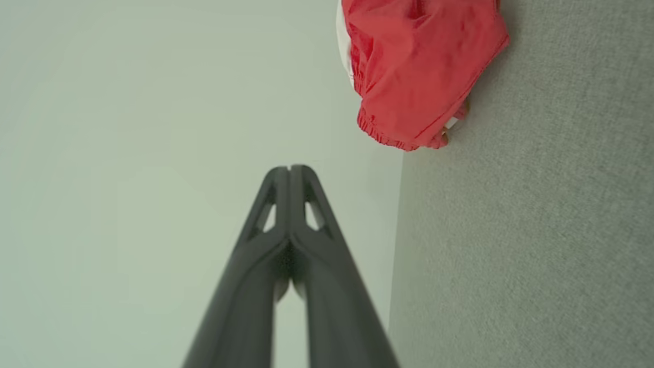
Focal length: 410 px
the garment near (420, 12) range from camera: 23.9 cm
the spot at (557, 156) range from camera: 19.4 cm
the spot at (573, 69) range from camera: 17.6 cm
the spot at (441, 276) range from camera: 32.9 cm
the spot at (524, 129) range from camera: 21.0 cm
the spot at (566, 301) range from camera: 20.5 cm
camera distance difference the spot at (207, 17) vs the spot at (501, 238): 25.8 cm
Euclidean the spot at (524, 129)–the garment near (420, 12): 8.8 cm
